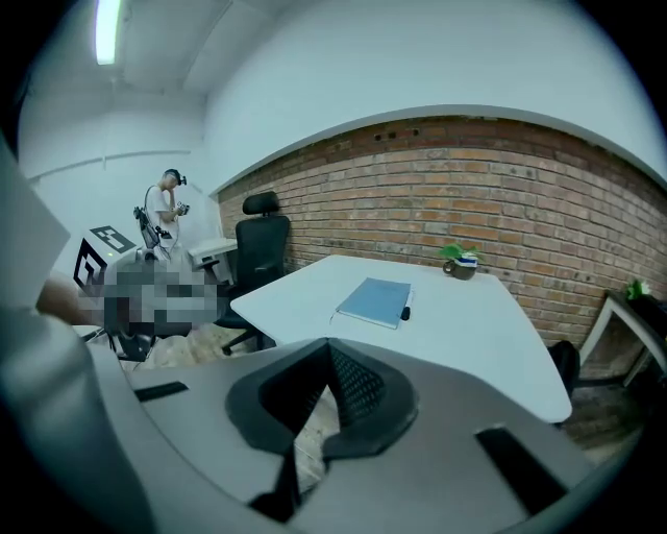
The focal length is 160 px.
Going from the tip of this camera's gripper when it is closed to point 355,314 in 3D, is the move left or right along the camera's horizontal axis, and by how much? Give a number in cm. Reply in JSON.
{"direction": "right", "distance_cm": 6.6}

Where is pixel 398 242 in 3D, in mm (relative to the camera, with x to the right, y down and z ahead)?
(356, -104, 788)

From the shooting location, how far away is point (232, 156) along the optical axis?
1234mm

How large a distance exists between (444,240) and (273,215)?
1235mm

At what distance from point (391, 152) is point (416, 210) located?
0.319 m

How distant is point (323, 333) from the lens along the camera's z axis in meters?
0.310

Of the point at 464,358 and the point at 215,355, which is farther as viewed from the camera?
the point at 215,355

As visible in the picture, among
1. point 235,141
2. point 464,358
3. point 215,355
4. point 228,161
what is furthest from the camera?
point 228,161

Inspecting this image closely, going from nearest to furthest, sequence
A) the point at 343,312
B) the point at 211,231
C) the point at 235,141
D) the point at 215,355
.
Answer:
the point at 343,312 → the point at 215,355 → the point at 235,141 → the point at 211,231

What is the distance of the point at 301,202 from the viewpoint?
1086mm

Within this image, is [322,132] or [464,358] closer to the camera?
[464,358]

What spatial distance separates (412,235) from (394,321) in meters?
0.566

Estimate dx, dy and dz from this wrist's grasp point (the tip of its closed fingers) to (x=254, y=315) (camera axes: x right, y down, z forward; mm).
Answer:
(-190, 85, 269)

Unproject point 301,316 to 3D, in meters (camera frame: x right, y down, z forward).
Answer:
(-0.070, 0.130, 0.365)

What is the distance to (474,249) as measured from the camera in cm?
39.1

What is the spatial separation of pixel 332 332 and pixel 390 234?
65.1 cm

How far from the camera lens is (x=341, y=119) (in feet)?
2.055

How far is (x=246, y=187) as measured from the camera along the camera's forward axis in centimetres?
144.6

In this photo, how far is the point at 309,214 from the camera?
1075 mm

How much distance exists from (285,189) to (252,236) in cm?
46.3

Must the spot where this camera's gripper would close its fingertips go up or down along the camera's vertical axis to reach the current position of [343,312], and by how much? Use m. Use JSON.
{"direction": "down", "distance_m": 0.069}

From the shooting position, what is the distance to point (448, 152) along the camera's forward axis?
1.737 ft

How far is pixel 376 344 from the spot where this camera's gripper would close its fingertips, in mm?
215

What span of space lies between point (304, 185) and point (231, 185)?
1.249 m

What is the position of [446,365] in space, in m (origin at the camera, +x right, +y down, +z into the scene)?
(0.193, 0.173, 0.201)

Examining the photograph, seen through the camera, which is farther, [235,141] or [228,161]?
[228,161]

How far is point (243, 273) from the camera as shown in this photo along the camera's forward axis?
3.921 ft
